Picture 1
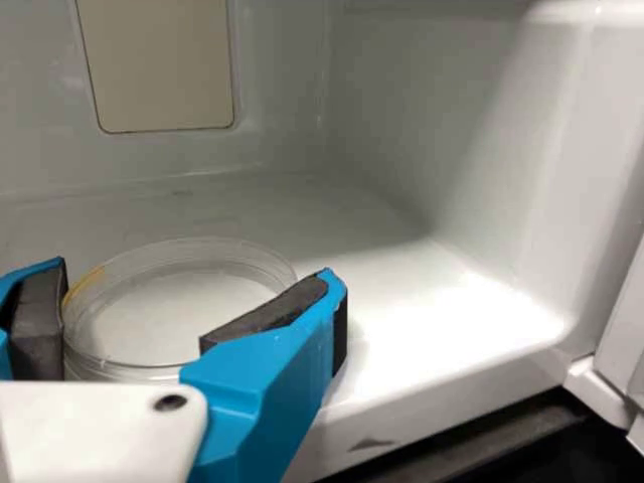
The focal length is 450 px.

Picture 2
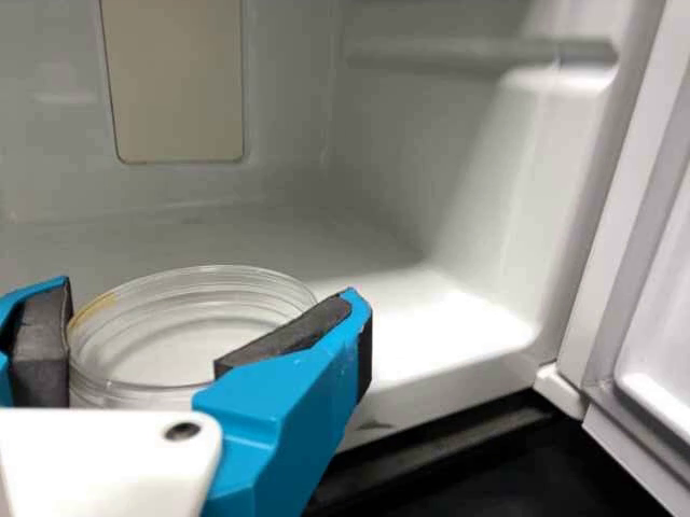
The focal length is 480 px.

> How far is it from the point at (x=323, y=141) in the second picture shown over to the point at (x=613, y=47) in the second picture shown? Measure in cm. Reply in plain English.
As the crow flies, the point at (x=323, y=141) in the second picture shown to the point at (x=613, y=47) in the second picture shown is 26.6cm.
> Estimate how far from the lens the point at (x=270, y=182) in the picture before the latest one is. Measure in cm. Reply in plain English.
The point at (x=270, y=182) in the picture before the latest one appears at a camera distance of 37.5cm.
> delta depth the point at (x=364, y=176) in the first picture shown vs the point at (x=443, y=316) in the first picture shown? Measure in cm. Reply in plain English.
The depth gap between the point at (x=443, y=316) in the first picture shown and the farther point at (x=364, y=176) in the first picture shown is 13.4cm.
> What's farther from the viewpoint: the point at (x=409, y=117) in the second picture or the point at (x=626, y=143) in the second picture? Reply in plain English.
Comparing the point at (x=626, y=143) in the second picture and the point at (x=409, y=117) in the second picture, the more distant object is the point at (x=409, y=117) in the second picture.
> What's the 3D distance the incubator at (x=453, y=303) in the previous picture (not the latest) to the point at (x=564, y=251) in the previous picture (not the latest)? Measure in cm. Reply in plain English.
The incubator at (x=453, y=303) in the previous picture (not the latest) and the point at (x=564, y=251) in the previous picture (not the latest) are 5.5cm apart.
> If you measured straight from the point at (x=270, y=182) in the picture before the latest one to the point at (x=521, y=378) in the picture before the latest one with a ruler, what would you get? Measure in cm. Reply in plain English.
The distance of the point at (x=270, y=182) in the picture before the latest one from the point at (x=521, y=378) in the picture before the latest one is about 24.1cm.
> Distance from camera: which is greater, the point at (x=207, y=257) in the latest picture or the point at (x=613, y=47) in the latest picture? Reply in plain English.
Between the point at (x=613, y=47) in the latest picture and the point at (x=207, y=257) in the latest picture, the one that lies farther from the camera is the point at (x=207, y=257) in the latest picture.
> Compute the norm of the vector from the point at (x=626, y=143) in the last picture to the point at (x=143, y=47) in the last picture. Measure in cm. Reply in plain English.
The 3D distance between the point at (x=626, y=143) in the last picture and the point at (x=143, y=47) in the last picture comes to 33.4cm.
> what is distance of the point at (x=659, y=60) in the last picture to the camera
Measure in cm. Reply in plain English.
The point at (x=659, y=60) in the last picture has a depth from the camera of 19.1cm.
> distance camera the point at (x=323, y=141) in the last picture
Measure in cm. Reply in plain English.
The camera sees the point at (x=323, y=141) in the last picture at a depth of 43.7cm.
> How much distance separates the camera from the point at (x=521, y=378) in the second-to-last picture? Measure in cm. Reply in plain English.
The image puts the point at (x=521, y=378) in the second-to-last picture at a depth of 20.5cm.
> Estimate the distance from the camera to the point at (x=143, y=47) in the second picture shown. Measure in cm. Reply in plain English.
The point at (x=143, y=47) in the second picture shown sits 37.0cm from the camera.
